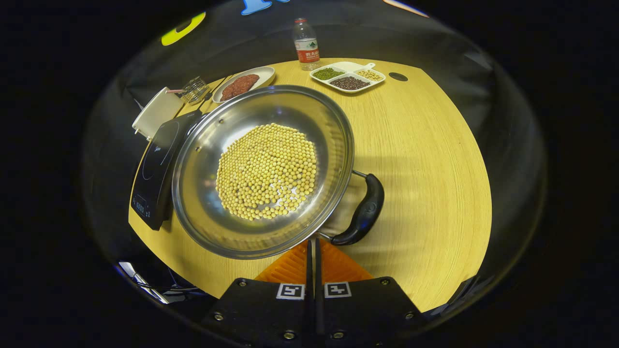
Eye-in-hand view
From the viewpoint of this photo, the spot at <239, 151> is 239 millimetres away.
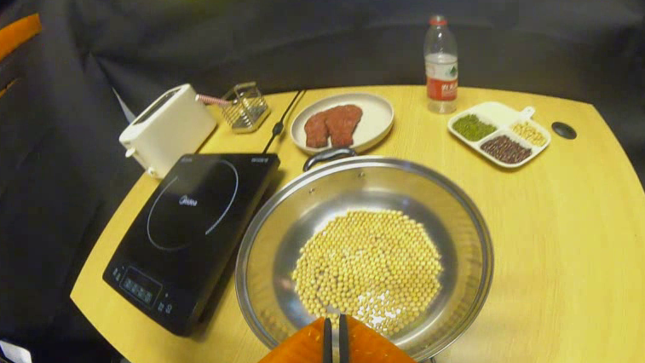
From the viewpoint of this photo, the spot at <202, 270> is 320 millimetres away.
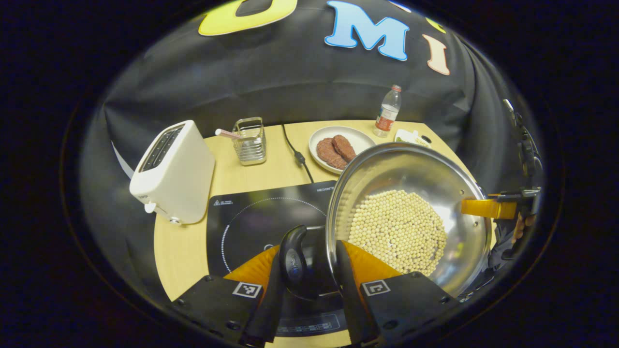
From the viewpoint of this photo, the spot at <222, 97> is 377 millimetres away.
